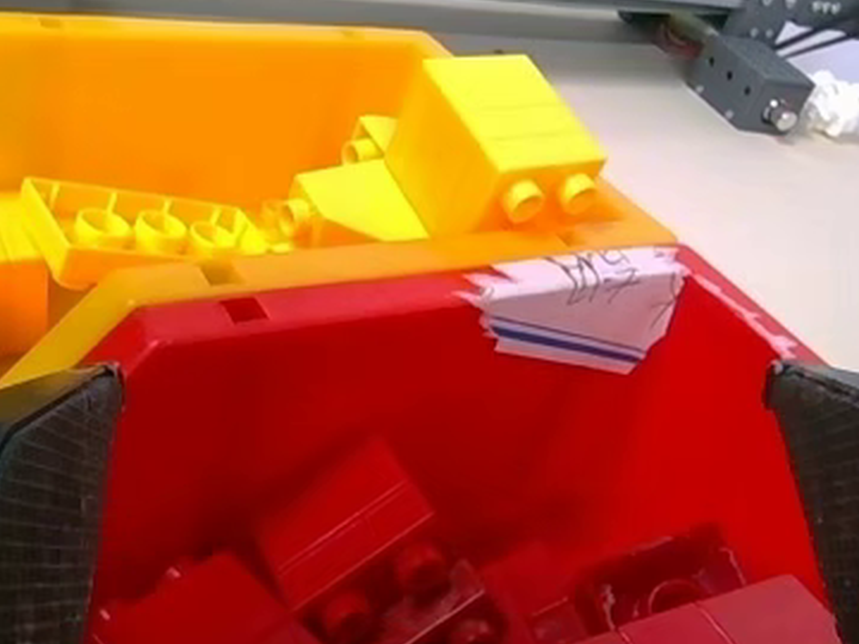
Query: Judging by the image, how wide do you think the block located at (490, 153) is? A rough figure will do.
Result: 5 cm
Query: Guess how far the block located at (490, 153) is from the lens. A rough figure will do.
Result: 21 cm
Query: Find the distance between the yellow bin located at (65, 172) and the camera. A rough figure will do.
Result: 25 cm
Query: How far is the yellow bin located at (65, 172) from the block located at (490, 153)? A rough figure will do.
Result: 11 cm
